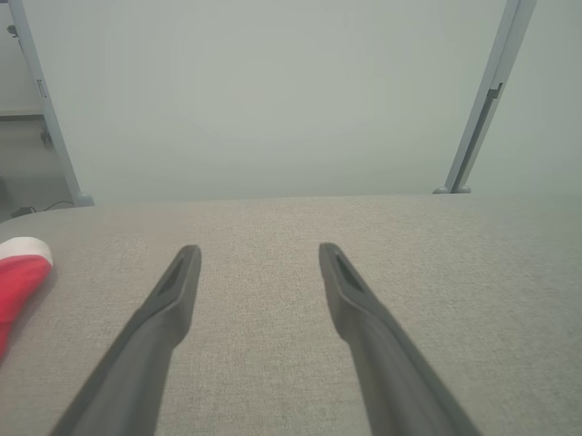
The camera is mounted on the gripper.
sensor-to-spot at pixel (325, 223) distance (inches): 15.4
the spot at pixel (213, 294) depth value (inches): 10.5
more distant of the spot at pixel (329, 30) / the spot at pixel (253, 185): spot at pixel (253, 185)
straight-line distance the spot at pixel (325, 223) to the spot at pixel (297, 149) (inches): 15.4
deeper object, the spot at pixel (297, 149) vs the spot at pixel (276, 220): spot at pixel (297, 149)
